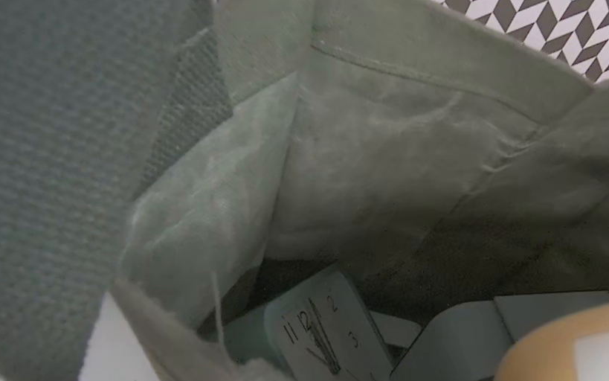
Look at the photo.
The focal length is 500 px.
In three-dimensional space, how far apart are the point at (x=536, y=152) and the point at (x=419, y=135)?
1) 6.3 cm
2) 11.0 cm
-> 1
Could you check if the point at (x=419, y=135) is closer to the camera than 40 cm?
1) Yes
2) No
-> 1
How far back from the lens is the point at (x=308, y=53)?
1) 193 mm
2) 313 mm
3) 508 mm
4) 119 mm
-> 1
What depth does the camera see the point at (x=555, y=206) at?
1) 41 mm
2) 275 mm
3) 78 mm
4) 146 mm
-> 2
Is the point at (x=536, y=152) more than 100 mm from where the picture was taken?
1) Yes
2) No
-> 1
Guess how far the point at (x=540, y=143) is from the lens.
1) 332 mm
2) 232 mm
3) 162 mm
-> 2
